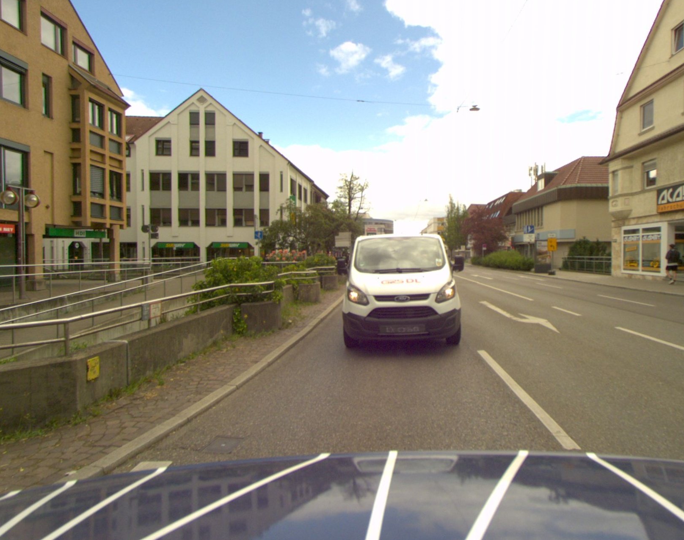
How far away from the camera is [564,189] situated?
114 feet

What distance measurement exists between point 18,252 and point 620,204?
2789 centimetres

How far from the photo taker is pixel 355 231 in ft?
102

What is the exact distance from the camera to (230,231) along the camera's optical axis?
3809 centimetres

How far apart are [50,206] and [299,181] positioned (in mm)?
24799

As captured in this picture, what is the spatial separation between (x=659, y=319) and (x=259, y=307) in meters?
9.26

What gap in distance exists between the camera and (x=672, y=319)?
843cm

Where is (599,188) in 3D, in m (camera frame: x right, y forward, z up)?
(24.50, 33.33, 7.71)

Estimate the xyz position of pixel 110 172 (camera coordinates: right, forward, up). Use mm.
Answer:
(-11915, 22018, 5135)

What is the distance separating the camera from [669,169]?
16.7 metres

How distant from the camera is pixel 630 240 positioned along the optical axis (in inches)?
784

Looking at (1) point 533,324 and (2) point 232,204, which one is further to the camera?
(2) point 232,204

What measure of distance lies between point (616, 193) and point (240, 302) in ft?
75.5

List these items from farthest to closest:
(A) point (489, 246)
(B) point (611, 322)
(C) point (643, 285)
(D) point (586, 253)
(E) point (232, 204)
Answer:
(A) point (489, 246)
(E) point (232, 204)
(D) point (586, 253)
(C) point (643, 285)
(B) point (611, 322)

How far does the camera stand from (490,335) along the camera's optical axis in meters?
7.39

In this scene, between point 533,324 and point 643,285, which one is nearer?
point 533,324

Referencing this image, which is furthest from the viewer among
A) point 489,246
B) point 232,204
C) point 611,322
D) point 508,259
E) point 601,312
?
point 489,246

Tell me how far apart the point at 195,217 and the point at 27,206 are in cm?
2276

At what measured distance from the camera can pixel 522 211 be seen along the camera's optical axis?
151 ft

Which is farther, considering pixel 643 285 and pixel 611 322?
pixel 643 285

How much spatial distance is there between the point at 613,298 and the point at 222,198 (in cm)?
3376

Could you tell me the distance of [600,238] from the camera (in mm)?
33954

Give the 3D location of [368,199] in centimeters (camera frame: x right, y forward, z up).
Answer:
(428, 5762, 1058)
